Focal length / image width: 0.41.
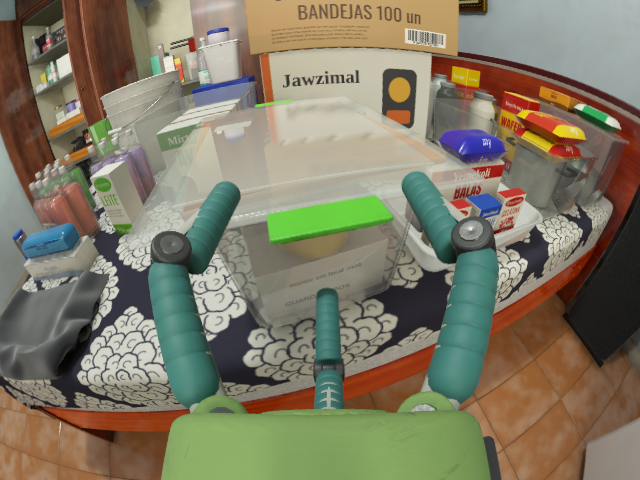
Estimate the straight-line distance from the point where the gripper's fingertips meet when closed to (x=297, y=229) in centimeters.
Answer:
1.8

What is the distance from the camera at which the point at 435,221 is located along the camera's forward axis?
8.4 cm

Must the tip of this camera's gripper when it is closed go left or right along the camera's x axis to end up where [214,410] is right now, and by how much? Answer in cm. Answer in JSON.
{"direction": "left", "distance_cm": 2.5}

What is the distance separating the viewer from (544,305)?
86.3 cm

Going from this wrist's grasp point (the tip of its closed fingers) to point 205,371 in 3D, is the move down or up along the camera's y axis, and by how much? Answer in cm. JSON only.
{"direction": "down", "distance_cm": 3.4}

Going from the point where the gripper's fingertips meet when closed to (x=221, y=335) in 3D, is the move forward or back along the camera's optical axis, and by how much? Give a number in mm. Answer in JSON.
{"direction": "forward", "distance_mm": 196}

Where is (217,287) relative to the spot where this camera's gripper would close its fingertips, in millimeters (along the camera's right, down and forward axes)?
(-164, 77, 263)

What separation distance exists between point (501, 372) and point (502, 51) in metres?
1.573

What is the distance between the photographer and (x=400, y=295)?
14.27 inches

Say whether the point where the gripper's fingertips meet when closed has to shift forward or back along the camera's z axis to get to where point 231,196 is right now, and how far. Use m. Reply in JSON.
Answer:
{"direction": "back", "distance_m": 0.021}

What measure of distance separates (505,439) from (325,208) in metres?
0.931

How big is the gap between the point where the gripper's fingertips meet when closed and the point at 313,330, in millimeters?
233

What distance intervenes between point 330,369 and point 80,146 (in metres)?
2.998

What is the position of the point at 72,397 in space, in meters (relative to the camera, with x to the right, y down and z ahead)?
(-0.463, 0.295, 0.275)

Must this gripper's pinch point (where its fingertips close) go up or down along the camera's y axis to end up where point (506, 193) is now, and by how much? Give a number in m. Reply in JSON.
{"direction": "up", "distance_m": 0.082}

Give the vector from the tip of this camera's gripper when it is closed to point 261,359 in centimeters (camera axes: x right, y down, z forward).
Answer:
(-7.6, 15.5, 18.0)

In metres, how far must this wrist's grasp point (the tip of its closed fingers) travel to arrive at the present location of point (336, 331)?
0.053

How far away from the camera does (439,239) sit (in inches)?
3.12

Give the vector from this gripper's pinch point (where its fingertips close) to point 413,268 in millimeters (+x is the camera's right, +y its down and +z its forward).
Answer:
(147, 47, 271)

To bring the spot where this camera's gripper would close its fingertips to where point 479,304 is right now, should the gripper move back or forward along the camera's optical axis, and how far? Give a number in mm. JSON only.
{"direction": "back", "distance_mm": 72}
